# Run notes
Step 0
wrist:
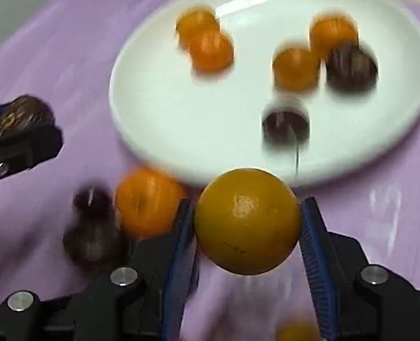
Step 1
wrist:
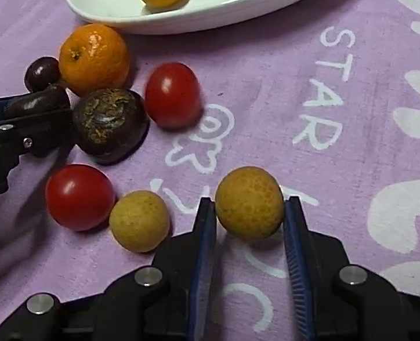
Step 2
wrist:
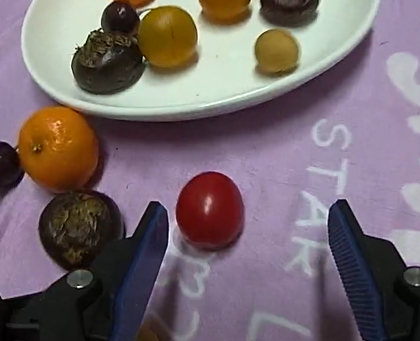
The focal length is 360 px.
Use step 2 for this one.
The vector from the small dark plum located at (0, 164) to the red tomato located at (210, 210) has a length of twelve centimetres.
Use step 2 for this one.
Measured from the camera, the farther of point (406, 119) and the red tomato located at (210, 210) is point (406, 119).
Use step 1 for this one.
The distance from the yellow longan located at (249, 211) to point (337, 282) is four centimetres.
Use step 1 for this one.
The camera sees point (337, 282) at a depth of eight centimetres.
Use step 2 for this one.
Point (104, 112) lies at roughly seventeen centimetres from the camera.
